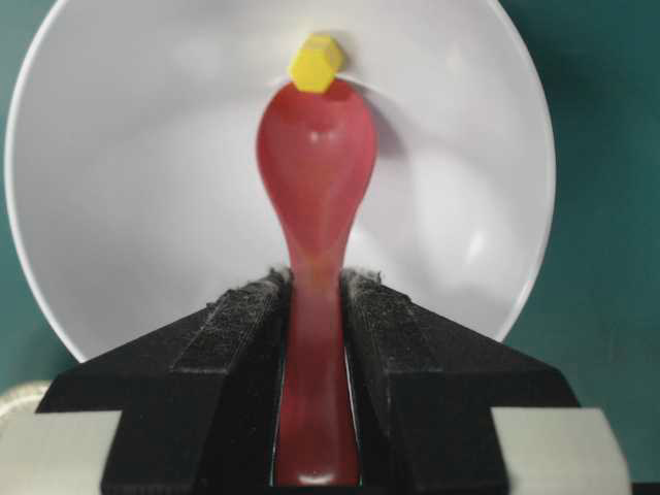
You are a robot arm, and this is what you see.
the yellow hexagonal prism block at pixel column 317, row 61 z distance from camera:
8 inches
the bowl at pixel column 125, row 206 distance from viewpoint:
9 inches
the yellow hexagonal prism block at pixel column 317, row 61 to the bowl at pixel column 125, row 206 straight line:
3 inches
measured distance the surface at column 98, row 292 to the surface at column 110, row 81:
3 inches
